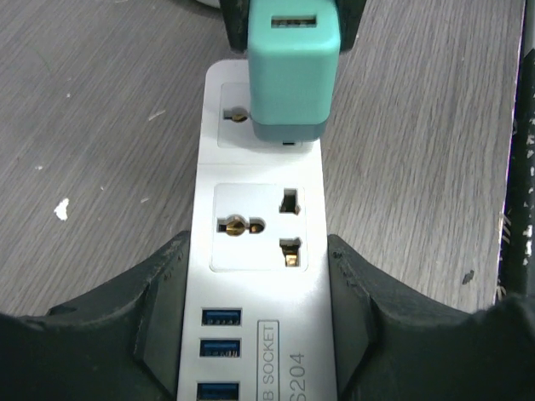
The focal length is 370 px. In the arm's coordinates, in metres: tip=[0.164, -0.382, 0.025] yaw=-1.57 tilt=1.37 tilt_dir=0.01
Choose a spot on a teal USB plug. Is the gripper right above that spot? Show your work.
Teal USB plug: pixel (292, 39)
Going straight down, the gripper lands at: (257, 243)
Offset right in the image: about 0.010 m
Offset up in the image: about 0.030 m
Image right, in the arm's axes = (cos(yaw), sin(yaw)) = (cos(-1.57), sin(-1.57)) = (0.001, -1.000)
Image up, in the arm's axes = (-sin(yaw), cos(yaw)) = (1.000, 0.001)
Move = offset right * image right + offset up * image up = 0.010 * (0.001, -1.000) + 0.030 * (1.000, 0.001) = (0.030, -0.010) m
Goal = tip + move = (0.164, -0.382) + (0.030, -0.010) = (0.194, -0.392) m
Distance to move = sqrt(0.030^2 + (-0.010)^2) = 0.032 m
Lined up (within 0.02 m)? 0.032 >= 0.02, so no
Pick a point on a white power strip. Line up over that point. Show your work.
White power strip: pixel (257, 341)
Going straight down, the gripper lands at: (257, 243)
Offset right in the image: about 0.001 m
Offset up in the image: about -0.039 m
Image right, in the arm's axes = (cos(yaw), sin(yaw)) = (cos(-1.57), sin(-1.57)) = (0.001, -1.000)
Image up, in the arm's axes = (-sin(yaw), cos(yaw)) = (1.000, 0.001)
Move = offset right * image right + offset up * image up = 0.001 * (0.001, -1.000) + (-0.039) * (1.000, 0.001) = (-0.039, -0.001) m
Goal = tip + move = (0.164, -0.382) + (-0.039, -0.001) = (0.125, -0.383) m
Distance to move = sqrt((-0.039)^2 + (-0.001)^2) = 0.039 m
Lined up before the move (within 0.02 m)? 0.039 >= 0.02, so no
